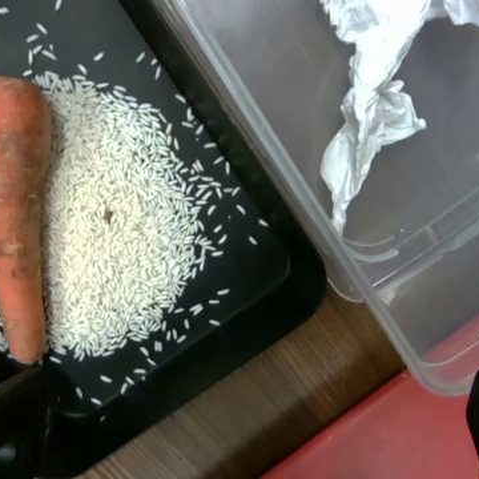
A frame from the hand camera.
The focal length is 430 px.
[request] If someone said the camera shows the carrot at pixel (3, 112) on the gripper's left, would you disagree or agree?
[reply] agree
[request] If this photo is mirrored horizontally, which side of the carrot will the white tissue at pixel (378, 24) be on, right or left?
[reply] left
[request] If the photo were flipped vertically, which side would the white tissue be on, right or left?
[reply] right
